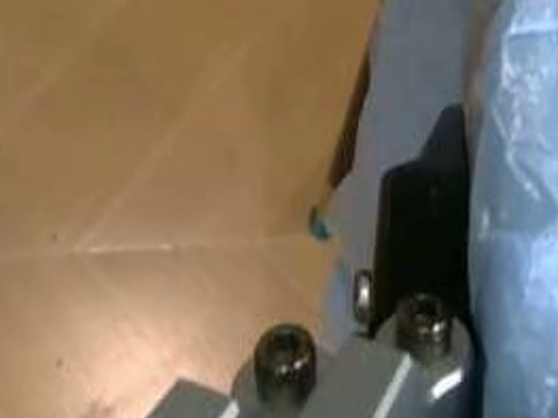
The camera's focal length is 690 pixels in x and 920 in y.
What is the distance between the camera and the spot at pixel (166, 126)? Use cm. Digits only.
86.3
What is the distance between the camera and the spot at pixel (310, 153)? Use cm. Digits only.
86.4
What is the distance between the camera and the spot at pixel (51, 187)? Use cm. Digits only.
84.2
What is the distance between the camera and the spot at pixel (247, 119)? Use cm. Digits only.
87.0
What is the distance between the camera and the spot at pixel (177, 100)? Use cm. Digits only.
87.2
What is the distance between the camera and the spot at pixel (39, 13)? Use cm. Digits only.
89.0
